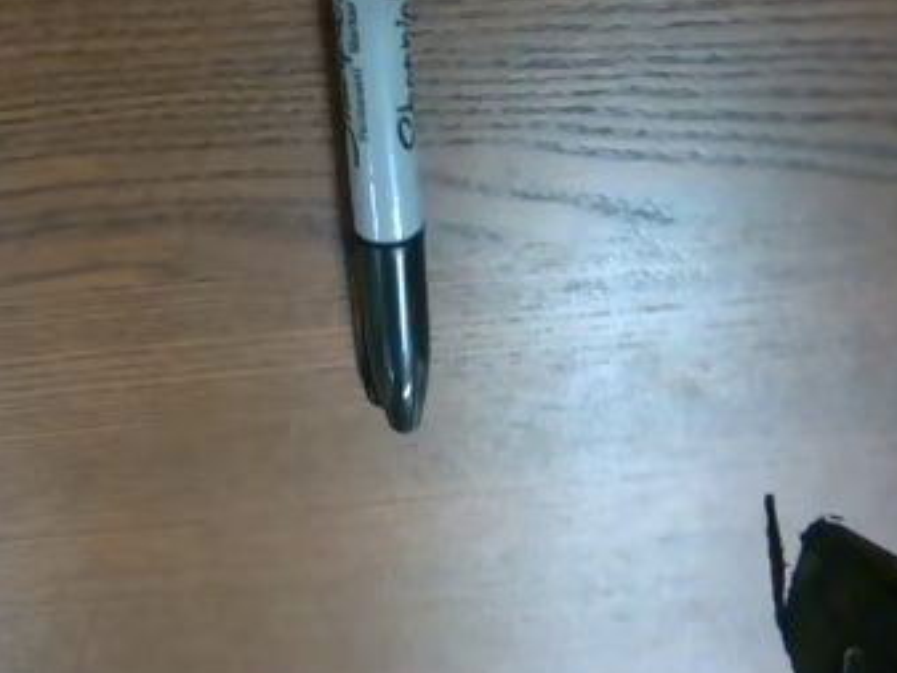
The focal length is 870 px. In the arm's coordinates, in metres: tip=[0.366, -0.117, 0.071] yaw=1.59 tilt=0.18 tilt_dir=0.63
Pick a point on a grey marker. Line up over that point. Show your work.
Grey marker: pixel (379, 301)
Going straight down, the gripper lands at: (326, 201)
Gap right in the image ≈ 0.010 m
Gap up in the image ≈ -0.017 m
Image right, in the arm's axes = (cos(yaw), sin(yaw)) = (cos(1.59), sin(1.59)) = (-0.019, 1.000)
Image up, in the arm's axes = (-sin(yaw), cos(yaw)) = (-1.000, -0.019)
Move = gap right × image right + gap up × image up = 0.010 × (-0.019, 1.000) + (-0.017) × (-1.000, -0.019) = (0.017, 0.010) m
Target = tip + move = (0.366, -0.117) + (0.017, 0.010) = (0.383, -0.107) m
Distance to move = √(0.017² + 0.010²) = 0.01972 m
Already lined up (within 0.02 m)? 0.01972 < 0.02, so yes
